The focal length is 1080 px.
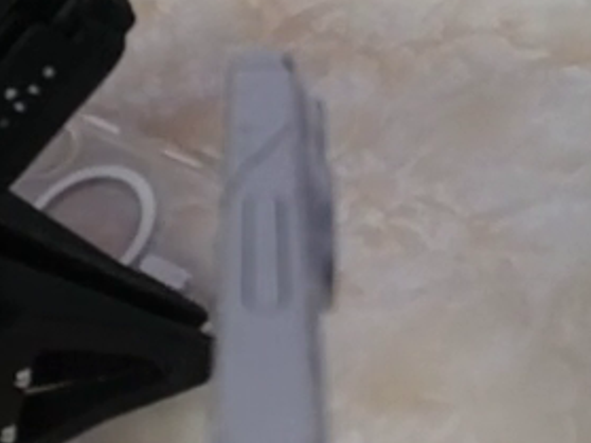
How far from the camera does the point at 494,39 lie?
36.1 cm

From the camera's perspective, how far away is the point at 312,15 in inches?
15.70

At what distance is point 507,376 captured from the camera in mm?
286

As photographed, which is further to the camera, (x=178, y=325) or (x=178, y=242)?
(x=178, y=242)

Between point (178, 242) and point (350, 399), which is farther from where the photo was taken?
point (178, 242)

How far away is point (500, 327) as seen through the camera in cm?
29.6

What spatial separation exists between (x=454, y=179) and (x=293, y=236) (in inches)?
9.34

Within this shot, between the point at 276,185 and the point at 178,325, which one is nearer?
the point at 276,185

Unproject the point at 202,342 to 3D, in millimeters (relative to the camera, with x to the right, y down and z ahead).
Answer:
(-26, 34, 303)

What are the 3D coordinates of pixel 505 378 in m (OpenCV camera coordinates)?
(0.056, 0.042, 0.286)

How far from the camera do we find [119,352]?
11.90 inches

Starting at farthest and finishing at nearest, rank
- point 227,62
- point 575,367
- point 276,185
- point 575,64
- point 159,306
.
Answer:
point 227,62 > point 575,64 > point 159,306 > point 575,367 > point 276,185

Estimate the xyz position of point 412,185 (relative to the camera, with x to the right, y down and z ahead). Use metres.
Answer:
(0.036, -0.011, 0.336)

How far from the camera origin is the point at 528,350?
0.947 feet

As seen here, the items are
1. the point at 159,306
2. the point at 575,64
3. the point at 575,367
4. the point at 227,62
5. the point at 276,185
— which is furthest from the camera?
the point at 227,62

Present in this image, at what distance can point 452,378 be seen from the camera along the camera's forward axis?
292mm

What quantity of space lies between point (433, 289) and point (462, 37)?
0.331ft

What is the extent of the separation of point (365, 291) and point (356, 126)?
0.066 metres

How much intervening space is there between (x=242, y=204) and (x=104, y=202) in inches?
11.02

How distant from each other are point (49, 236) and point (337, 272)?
89 mm

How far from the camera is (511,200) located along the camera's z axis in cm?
32.0

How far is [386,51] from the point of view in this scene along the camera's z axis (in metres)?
0.374

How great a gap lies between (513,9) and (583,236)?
9.9 cm
